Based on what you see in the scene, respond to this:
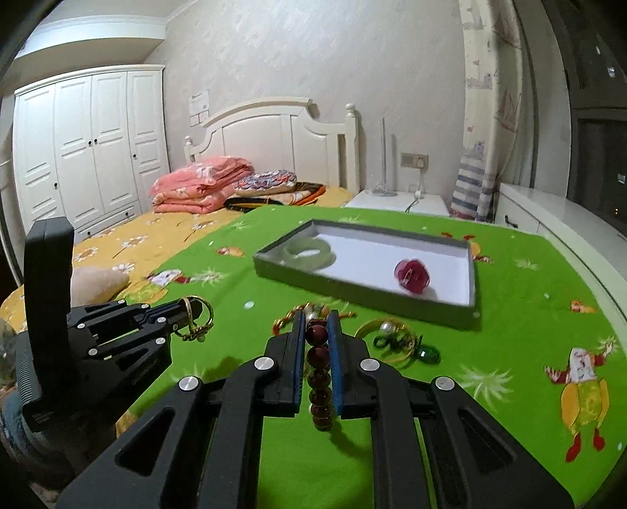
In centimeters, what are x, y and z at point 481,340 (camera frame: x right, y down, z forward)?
(17.4, 8.6, 20.0)

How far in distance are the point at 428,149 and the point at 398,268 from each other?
51.00 inches

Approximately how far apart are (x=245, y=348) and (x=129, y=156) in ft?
8.003

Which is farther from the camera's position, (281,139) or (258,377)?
(281,139)

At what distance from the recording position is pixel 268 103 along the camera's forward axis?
4.637 ft

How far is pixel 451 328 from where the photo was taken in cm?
22.4

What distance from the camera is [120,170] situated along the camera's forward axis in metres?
1.582

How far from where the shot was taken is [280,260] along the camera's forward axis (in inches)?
15.05

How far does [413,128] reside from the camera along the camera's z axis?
3.958ft

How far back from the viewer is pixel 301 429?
0.496 ft

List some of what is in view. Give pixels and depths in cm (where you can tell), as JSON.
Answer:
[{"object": "green pendant", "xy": [392, 339], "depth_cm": 21.7}, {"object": "dark red bead bracelet", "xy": [318, 358]}]

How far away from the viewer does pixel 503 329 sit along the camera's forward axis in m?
0.204

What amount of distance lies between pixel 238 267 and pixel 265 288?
0.084m

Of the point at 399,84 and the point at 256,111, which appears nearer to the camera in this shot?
the point at 399,84

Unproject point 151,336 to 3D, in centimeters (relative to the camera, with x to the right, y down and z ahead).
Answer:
(-11.5, 5.4, 13.6)

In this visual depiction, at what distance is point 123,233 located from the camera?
122.0 cm

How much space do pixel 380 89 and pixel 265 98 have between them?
2.564 feet
